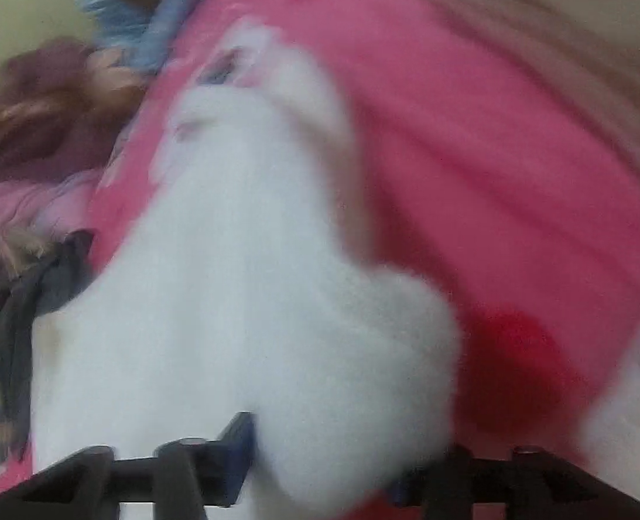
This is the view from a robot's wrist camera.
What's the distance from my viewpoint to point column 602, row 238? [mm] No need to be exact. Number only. 112
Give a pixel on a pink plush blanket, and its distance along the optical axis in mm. column 481, row 151, 149 millimetres
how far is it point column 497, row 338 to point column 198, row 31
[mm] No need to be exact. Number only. 899
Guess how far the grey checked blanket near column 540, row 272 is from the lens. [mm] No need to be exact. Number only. Not in frame.
